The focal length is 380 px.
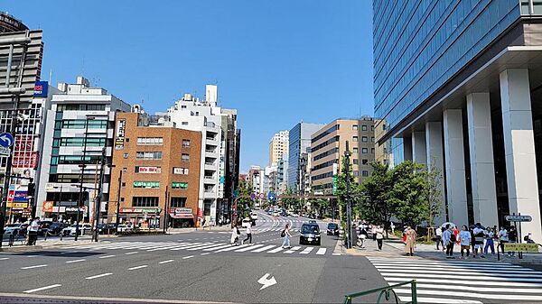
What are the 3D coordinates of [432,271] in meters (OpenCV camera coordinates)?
(6.22, 4.60, 14.62)

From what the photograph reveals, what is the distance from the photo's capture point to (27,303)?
25.4 ft

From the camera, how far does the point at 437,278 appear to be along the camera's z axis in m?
12.7

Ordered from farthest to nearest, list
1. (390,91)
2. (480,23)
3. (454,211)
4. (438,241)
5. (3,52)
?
(390,91), (454,211), (480,23), (438,241), (3,52)

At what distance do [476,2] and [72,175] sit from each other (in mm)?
64260

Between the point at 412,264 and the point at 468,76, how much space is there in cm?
2134

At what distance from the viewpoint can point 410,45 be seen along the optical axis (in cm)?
4684

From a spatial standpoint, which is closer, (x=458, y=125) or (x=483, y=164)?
(x=483, y=164)

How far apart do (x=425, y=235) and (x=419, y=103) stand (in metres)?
15.2

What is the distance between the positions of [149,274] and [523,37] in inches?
1075

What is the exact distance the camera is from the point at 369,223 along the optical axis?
47.3 m

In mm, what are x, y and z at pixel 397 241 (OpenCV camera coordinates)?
(11628, 8193, 34719)

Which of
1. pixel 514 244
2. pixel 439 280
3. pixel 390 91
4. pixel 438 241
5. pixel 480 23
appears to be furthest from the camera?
pixel 390 91

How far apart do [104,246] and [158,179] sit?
3992 cm

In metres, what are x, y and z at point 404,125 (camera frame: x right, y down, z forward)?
(17.45, -3.43, 49.62)

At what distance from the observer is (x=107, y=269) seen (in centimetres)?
1330

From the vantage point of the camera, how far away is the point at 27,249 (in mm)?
21078

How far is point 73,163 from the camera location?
65938mm

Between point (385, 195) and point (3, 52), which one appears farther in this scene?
point (385, 195)

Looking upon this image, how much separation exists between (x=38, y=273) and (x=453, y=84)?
34.4 metres

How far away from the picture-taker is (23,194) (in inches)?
2468

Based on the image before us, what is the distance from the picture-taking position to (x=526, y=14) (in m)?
25.1

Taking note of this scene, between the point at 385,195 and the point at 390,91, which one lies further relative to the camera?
the point at 390,91
